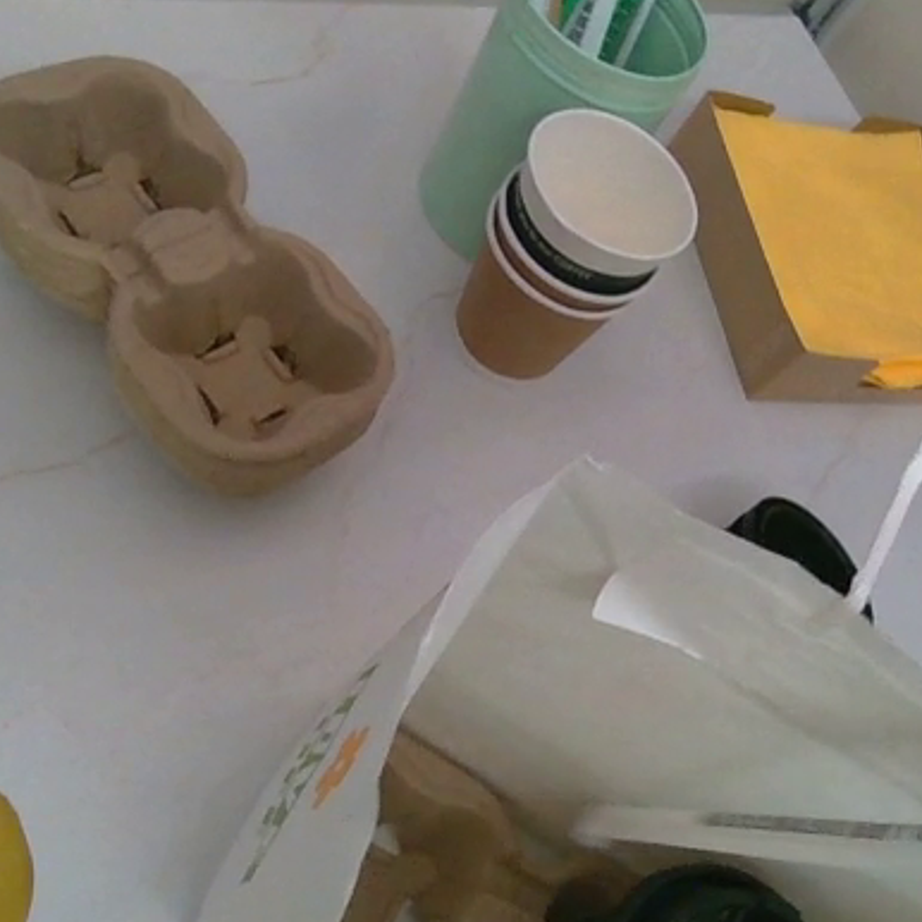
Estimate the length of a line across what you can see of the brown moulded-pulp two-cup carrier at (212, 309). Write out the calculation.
Real size ≈ 21.6 cm
Endpoints: (27, 74), (328, 457)
Size in the image = √((328 - 27)² + (457 - 74)²) = 487 px
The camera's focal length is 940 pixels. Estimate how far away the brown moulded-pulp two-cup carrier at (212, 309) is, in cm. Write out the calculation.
Depth = focal length × real size / size in the image = 940 × 21.6 / 487 = 41.7 cm
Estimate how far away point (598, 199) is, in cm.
42.6
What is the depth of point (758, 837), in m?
0.303
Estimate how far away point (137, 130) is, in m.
0.444
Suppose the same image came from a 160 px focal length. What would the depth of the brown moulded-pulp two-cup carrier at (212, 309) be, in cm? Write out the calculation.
Depth = focal length × real size / size in the image = 160 × 21.6 / 487 = 7.1 cm
